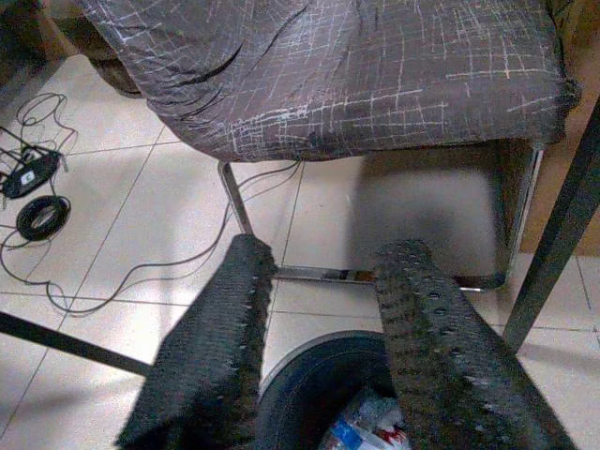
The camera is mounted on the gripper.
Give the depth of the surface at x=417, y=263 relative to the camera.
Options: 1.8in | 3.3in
3.3in
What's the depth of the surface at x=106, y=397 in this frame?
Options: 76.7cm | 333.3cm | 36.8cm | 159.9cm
76.7cm
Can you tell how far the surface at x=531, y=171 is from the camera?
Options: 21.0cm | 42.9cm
42.9cm
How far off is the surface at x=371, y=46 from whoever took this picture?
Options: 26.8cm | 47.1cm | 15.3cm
47.1cm
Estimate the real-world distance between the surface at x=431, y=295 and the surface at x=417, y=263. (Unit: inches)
0.5in
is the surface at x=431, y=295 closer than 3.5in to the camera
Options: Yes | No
Yes
